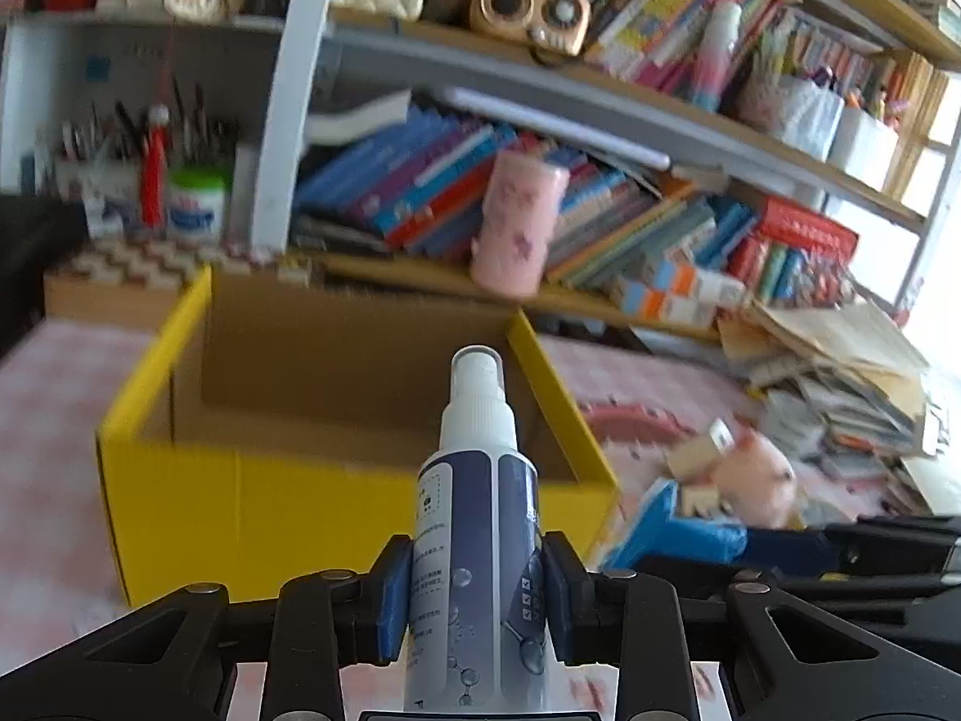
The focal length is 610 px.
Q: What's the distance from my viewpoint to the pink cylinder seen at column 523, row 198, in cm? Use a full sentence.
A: From the viewpoint of this photo, the pink cylinder seen at column 523, row 198 is 67cm away.
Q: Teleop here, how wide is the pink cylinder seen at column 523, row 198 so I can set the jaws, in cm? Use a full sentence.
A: The pink cylinder seen at column 523, row 198 is approximately 8cm in width.
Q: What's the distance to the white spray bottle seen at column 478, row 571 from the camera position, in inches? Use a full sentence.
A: Looking through the camera, the white spray bottle seen at column 478, row 571 is about 5in away.
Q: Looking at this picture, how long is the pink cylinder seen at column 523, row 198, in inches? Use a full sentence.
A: The estimated length of the pink cylinder seen at column 523, row 198 is 7in.
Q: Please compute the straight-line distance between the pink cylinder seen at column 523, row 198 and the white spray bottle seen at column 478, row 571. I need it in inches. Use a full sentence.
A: Measured point to point, the pink cylinder seen at column 523, row 198 and the white spray bottle seen at column 478, row 571 are 24in apart.
